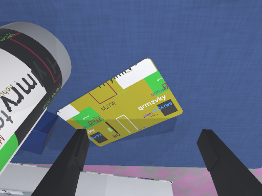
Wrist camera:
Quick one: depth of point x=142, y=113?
0.118 m or so.
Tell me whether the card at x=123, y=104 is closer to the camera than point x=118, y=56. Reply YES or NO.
NO
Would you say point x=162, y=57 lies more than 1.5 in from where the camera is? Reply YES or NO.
YES
